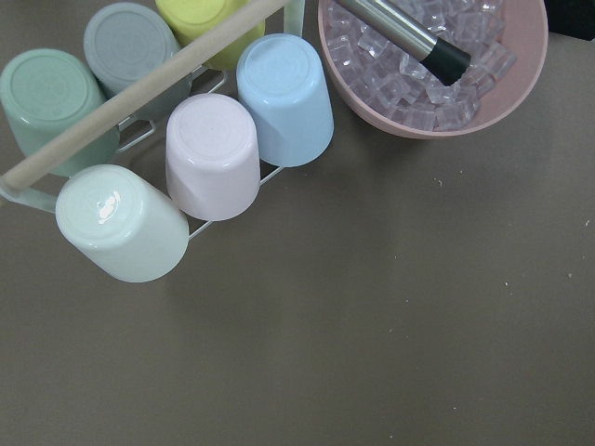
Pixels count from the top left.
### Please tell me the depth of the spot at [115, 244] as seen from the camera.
26 centimetres

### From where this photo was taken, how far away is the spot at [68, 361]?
41 centimetres

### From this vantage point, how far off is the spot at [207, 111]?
28 centimetres

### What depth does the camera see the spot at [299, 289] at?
43 centimetres

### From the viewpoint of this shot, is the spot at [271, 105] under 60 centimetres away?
yes

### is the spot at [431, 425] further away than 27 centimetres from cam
yes

